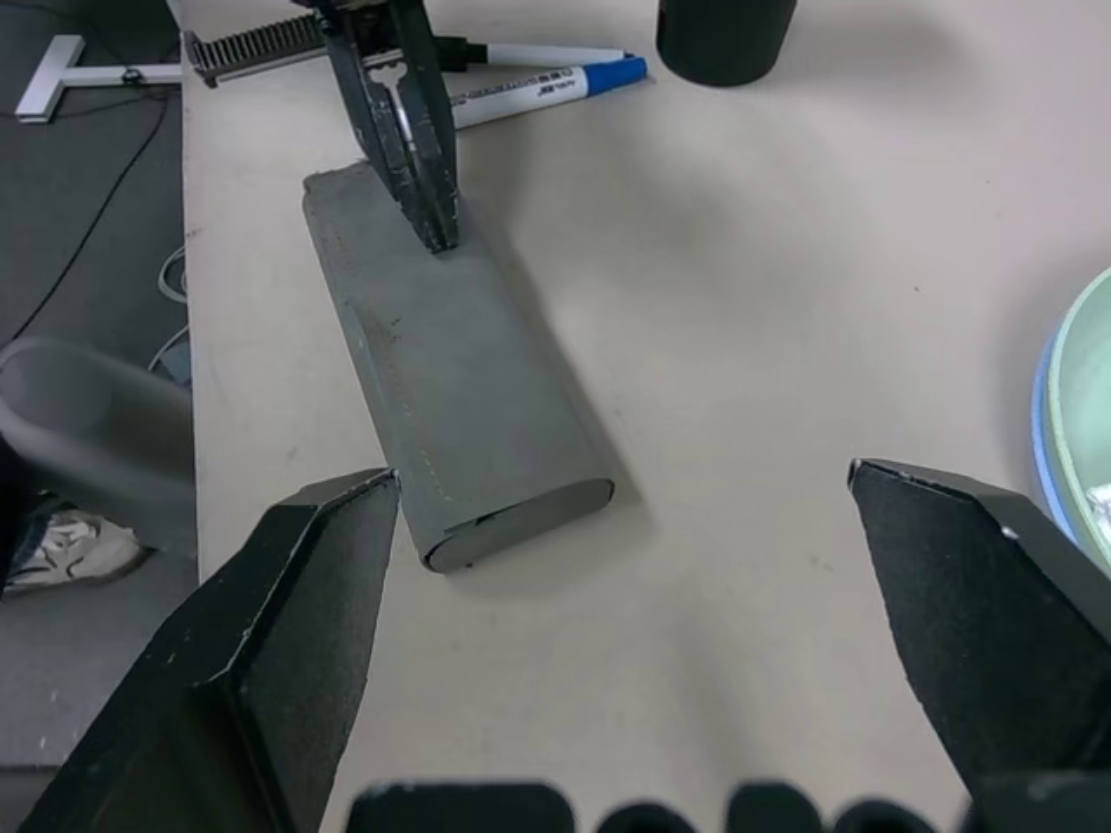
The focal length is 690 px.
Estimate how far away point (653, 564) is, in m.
0.193
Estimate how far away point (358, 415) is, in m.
0.212
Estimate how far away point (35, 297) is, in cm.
101.2
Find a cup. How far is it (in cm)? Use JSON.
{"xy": [728, 35], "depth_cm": 27.7}
